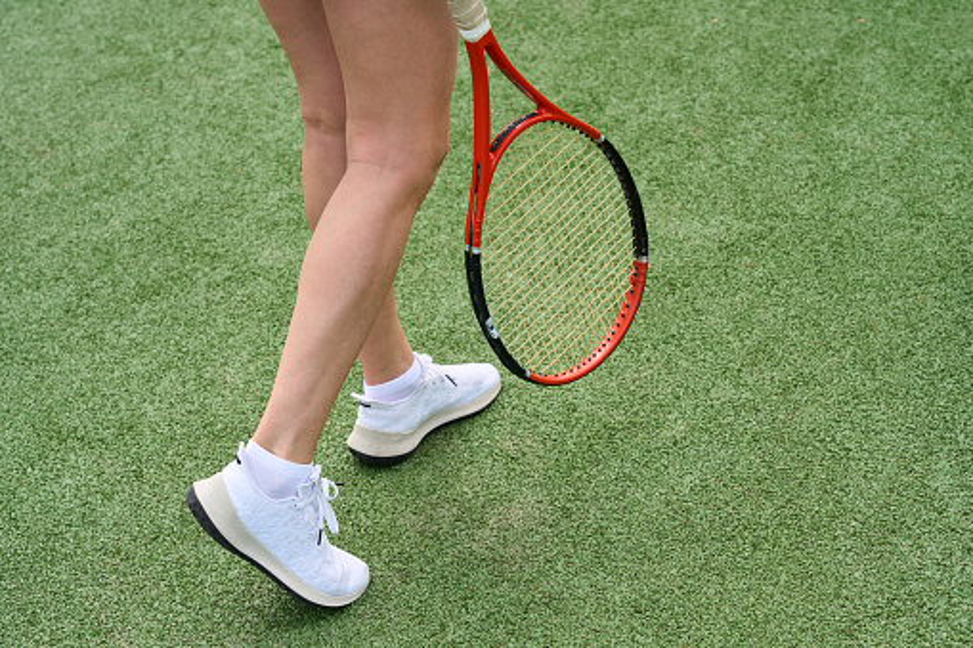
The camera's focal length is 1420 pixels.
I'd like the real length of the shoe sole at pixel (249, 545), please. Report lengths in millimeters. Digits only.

250

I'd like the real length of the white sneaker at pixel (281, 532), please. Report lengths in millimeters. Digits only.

260

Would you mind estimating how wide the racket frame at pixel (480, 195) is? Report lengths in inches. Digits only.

8.7

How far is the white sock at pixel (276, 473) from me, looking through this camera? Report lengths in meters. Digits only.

1.833

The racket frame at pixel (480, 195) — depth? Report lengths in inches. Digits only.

72.7

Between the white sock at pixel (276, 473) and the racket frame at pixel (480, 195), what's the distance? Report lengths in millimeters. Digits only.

447

